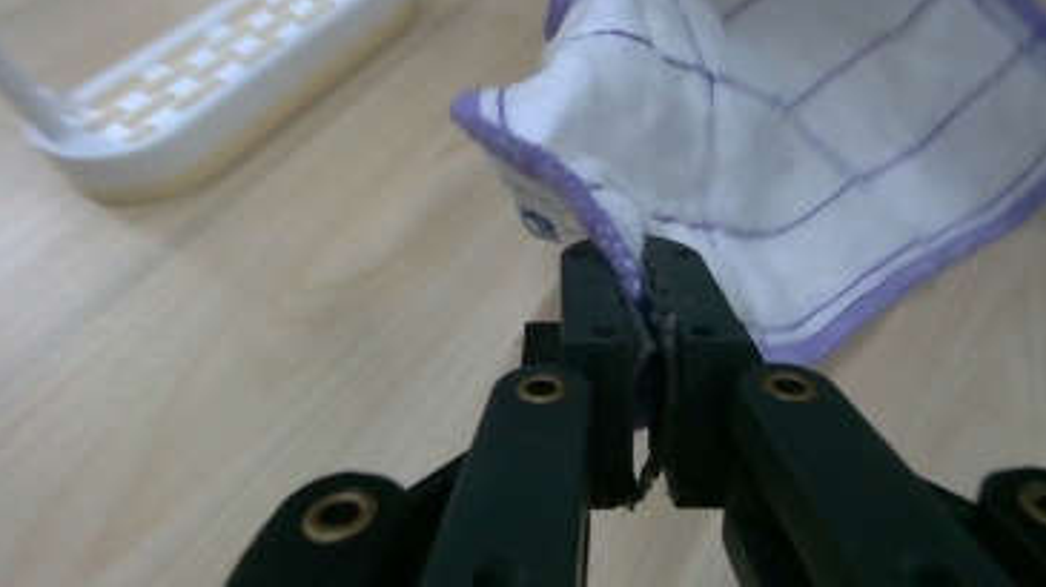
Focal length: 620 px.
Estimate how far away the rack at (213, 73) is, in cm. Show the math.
True size ≈ 14.8 cm
Edges: (30, 120), (414, 3)
Apparent size = √((414 − 30)² + (120 − 3)²) = 401 px
Depth = focal length × true size ÷ apparent size = 620 × 14.8 ÷ 401 = 22.9 cm
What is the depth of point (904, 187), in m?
0.222
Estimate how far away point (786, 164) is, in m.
0.216
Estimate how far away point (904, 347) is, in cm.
19.0
